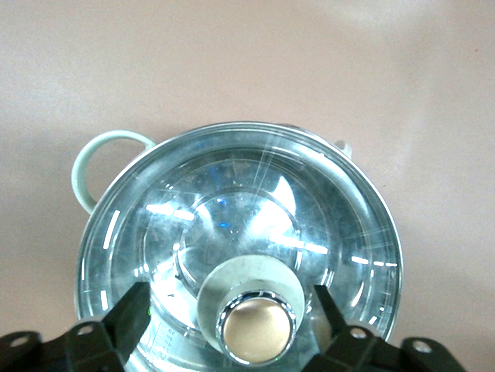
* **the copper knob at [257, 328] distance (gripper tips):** 1.9 cm.
